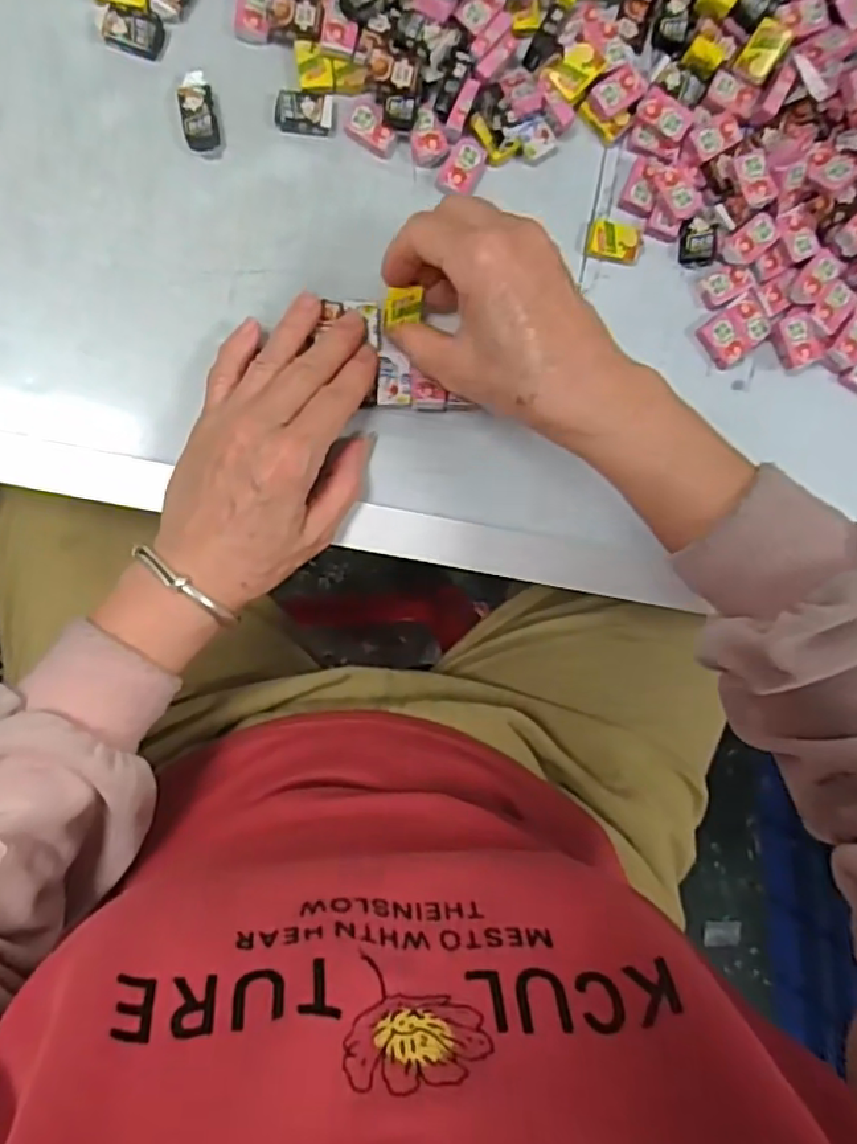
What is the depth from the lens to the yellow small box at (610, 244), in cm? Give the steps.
Opposite edges: (586, 234), (642, 246)
Actual size across the view ≈ 3.0 cm
Apparent size = √((642 - 586)² + (246 - 234)²) = 57 px
Focal length ≈ 770 px
Depth = focal length · actual size / apparent size = 770 · 3.0 / 57 = 40.5 cm
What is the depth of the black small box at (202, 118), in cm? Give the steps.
Opposite edges: (190, 71), (207, 155)
Actual size across the view ≈ 4.2 cm
Apparent size = √((207 - 190)² + (155 - 71)²) = 86 px
Depth = focal length · actual size / apparent size = 770 · 4.2 / 86 = 37.6 cm
